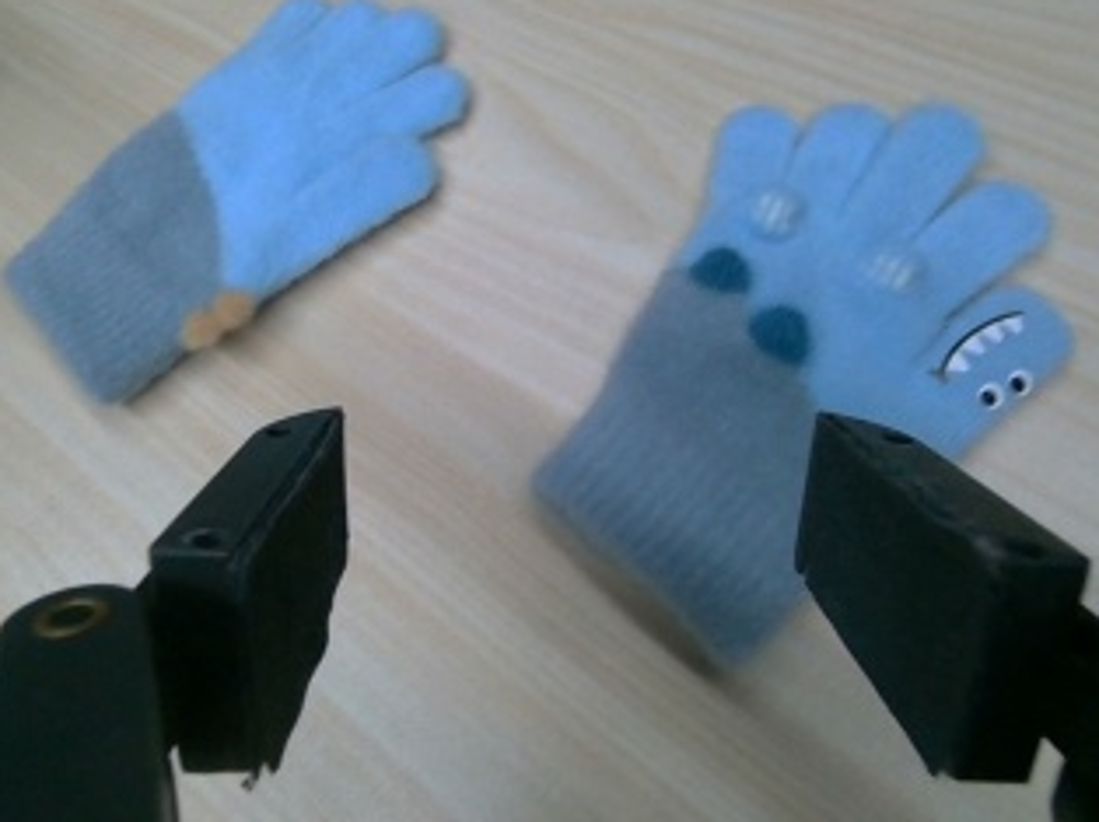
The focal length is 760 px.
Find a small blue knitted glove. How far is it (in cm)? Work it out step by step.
Position in the image: (271, 169)
Edge pixels: (46, 337), (438, 37)
Apparent size = √((438 − 46)² + (337 − 37)²) = 494 px
Actual size ≈ 13.3 cm
Depth = focal length × actual size ÷ apparent size = 760 × 13.3 ÷ 494 = 20.5 cm
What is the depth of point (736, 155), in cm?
18.6
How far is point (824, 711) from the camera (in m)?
0.147
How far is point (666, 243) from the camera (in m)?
0.187
